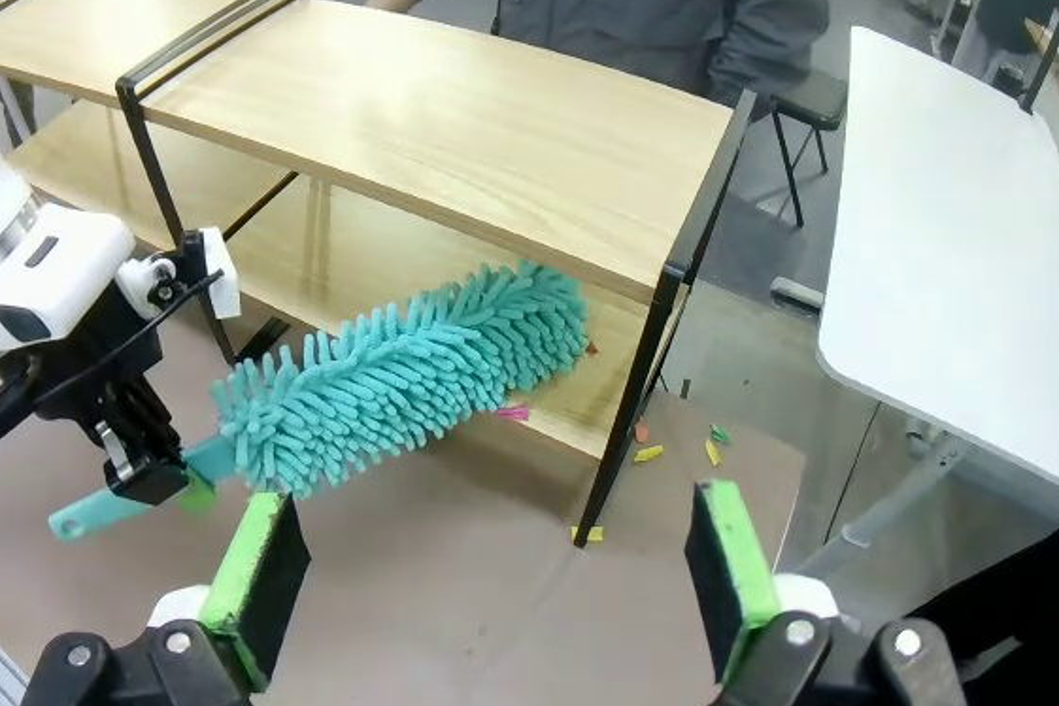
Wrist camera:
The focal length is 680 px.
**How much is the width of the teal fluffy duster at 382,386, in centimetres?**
9.7 cm

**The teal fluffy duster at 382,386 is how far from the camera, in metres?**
0.451 m

